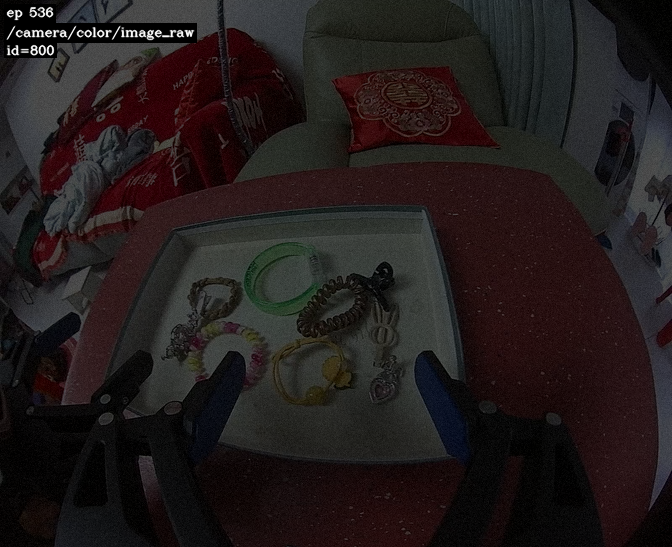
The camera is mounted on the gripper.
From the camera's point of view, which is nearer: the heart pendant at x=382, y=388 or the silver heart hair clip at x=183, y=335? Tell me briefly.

the heart pendant

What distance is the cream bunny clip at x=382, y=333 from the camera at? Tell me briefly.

Around 19.1 cm.

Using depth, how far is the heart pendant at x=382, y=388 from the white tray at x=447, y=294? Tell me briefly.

8.1 cm or so.

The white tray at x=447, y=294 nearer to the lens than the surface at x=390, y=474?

No.

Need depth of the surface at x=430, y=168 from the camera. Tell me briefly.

That's 32.6 cm.

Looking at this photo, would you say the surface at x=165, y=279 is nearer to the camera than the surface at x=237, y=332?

No.

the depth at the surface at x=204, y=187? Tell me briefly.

Around 68.9 cm.

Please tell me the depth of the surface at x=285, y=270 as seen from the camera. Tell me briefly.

24.5 cm.

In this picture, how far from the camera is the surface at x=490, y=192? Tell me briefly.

The surface at x=490, y=192 sits about 28.3 cm away.

